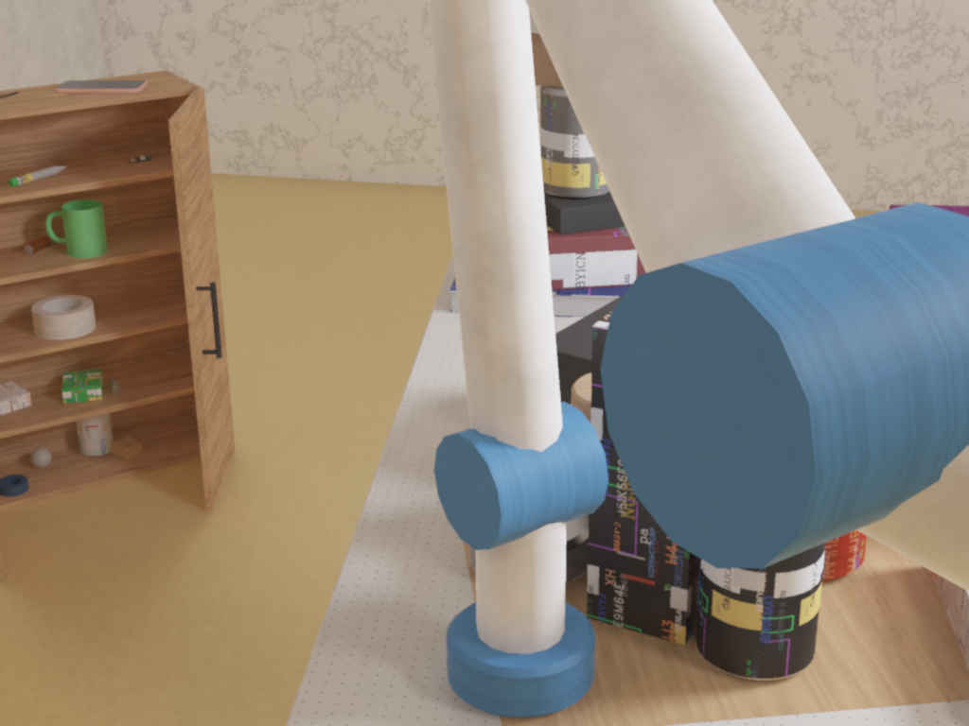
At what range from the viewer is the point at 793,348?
293 mm

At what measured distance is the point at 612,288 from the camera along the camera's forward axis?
1472 millimetres

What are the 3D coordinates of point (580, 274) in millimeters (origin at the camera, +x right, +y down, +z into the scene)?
(96, -88, 1466)

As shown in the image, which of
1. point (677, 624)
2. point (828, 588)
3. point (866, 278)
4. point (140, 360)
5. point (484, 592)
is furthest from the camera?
point (140, 360)

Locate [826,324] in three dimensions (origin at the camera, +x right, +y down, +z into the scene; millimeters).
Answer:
(70, -8, 299)

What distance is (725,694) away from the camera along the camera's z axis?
88.7 centimetres

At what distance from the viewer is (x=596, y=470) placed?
2.749ft

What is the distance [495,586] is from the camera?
855mm

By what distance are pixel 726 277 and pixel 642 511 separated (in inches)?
24.50

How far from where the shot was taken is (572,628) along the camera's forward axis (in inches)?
35.12

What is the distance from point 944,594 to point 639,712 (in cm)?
24.1

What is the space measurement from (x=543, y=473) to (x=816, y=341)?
527 millimetres

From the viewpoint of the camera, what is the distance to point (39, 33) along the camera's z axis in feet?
14.60

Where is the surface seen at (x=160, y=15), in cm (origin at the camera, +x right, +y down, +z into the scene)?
(-104.6, -112.3, 474.7)

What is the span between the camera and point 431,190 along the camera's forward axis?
470.5cm

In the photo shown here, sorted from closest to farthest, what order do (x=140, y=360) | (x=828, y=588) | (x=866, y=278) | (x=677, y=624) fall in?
(x=866, y=278) < (x=677, y=624) < (x=828, y=588) < (x=140, y=360)

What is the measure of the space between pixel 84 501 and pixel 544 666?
2107 mm

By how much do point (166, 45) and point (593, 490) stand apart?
423.9cm

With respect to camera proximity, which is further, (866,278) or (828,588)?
(828,588)

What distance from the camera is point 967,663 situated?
91.0 cm

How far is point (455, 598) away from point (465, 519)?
16.4 cm

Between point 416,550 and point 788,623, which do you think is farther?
point 416,550
